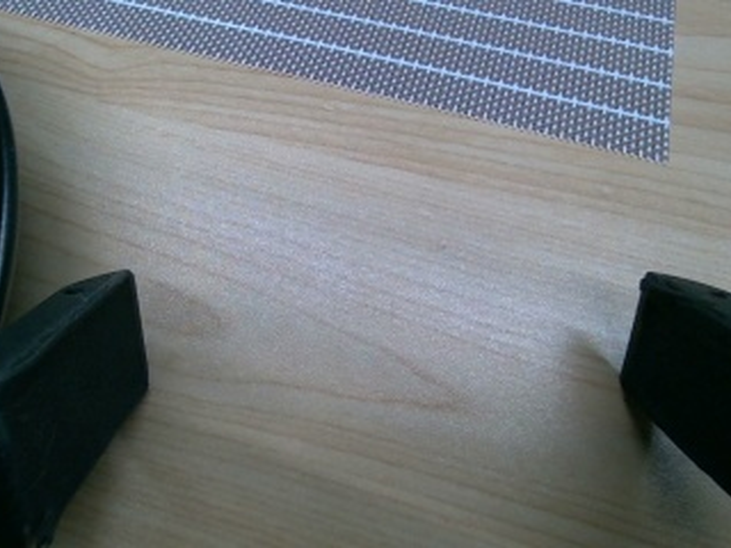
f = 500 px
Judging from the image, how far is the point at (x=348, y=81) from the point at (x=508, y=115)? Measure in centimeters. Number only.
4.2
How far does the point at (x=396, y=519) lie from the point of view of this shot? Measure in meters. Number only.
0.086
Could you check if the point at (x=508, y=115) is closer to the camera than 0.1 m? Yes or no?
no
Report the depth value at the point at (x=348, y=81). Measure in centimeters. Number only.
12.9
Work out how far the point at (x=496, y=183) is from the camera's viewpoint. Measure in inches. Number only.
4.6
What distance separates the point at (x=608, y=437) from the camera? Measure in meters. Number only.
0.094
